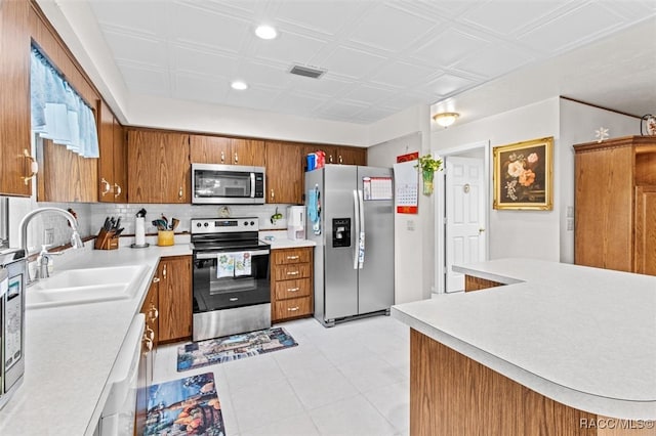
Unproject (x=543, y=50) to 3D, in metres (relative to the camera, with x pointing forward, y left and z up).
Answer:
(2.28, -1.56, 1.21)

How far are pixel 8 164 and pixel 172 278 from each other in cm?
219

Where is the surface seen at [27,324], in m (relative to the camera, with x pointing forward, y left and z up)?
(1.12, 1.07, -0.38)

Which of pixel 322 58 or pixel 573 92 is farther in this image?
pixel 573 92

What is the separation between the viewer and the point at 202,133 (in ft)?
11.5

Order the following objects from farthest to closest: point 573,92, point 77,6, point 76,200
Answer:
1. point 573,92
2. point 76,200
3. point 77,6

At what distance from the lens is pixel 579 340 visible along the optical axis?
92cm

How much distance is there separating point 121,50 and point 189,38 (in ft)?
1.88

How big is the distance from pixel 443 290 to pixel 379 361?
7.74 feet

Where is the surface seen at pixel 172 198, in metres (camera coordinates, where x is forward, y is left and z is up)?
(3.37, 1.66, 0.21)

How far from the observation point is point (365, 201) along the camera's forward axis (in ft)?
12.2

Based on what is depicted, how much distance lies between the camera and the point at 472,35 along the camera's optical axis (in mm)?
2107

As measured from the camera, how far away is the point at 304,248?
3654mm

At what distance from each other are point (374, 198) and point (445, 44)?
1857mm

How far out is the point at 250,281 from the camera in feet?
10.9

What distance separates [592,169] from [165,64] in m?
4.05

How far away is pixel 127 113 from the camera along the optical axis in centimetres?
307

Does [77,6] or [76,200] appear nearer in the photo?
[77,6]

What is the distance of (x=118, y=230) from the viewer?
3.10m

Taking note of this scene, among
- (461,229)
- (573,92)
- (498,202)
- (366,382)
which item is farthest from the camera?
(461,229)

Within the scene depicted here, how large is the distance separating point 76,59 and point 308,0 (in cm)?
131

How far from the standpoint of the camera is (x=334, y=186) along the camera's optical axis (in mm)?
3574

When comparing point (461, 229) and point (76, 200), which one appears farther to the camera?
point (461, 229)
